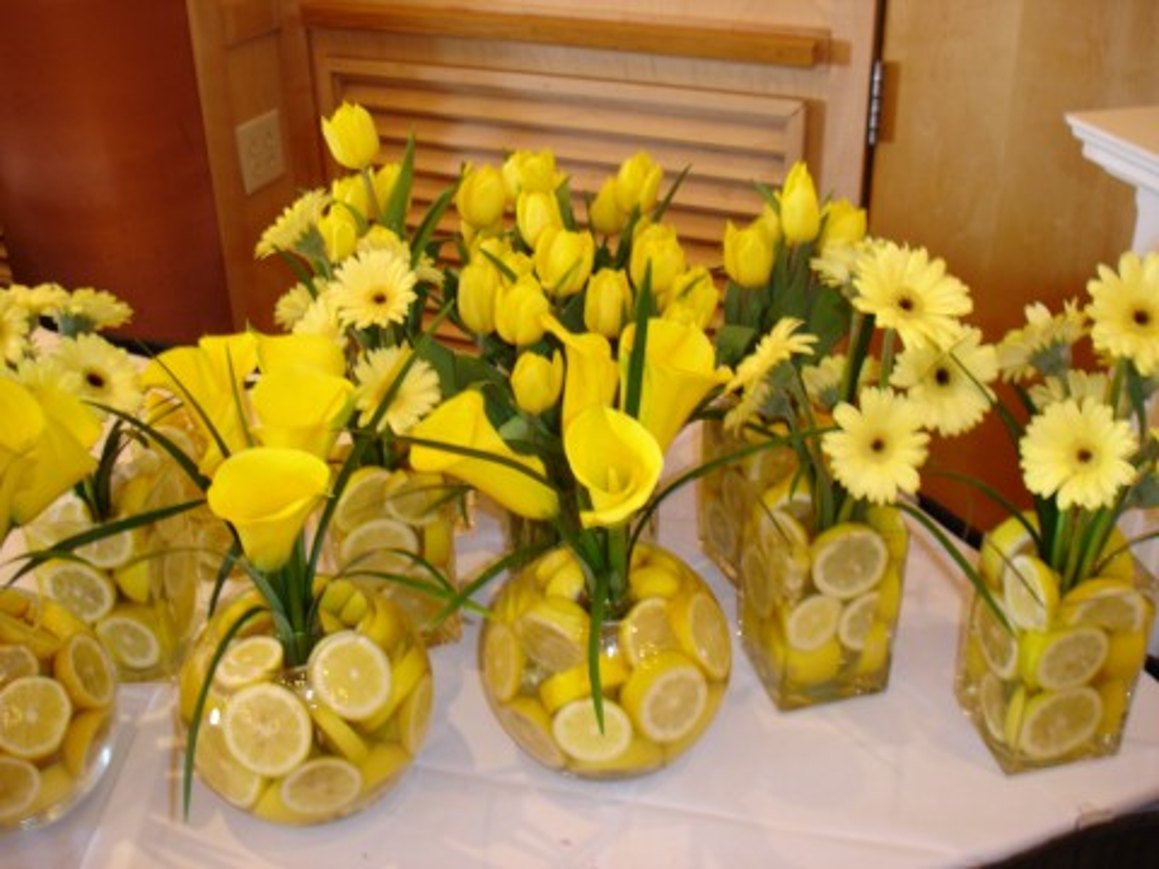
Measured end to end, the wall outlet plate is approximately 0.10 m.
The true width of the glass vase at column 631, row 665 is 0.16 m.
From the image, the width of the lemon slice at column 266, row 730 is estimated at 0.05 m.
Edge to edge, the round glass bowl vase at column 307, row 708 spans 0.17 m.
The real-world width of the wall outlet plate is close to 0.06 m.
